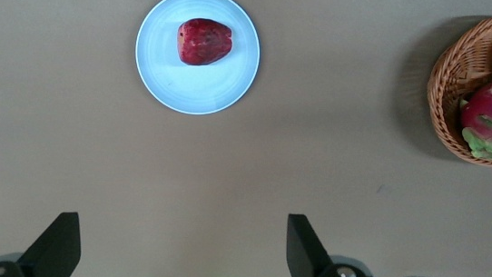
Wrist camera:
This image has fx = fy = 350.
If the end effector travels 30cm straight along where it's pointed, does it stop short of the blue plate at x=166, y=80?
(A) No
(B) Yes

B

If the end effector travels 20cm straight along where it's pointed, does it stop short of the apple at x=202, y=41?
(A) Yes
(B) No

A

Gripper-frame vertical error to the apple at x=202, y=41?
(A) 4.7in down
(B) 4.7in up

B

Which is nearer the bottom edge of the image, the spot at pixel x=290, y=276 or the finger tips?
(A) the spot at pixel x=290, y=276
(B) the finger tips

A

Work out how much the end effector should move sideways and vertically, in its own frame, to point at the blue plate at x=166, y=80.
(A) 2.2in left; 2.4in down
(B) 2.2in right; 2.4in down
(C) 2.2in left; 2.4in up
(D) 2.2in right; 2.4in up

C

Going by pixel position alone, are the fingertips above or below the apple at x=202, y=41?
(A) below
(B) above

A

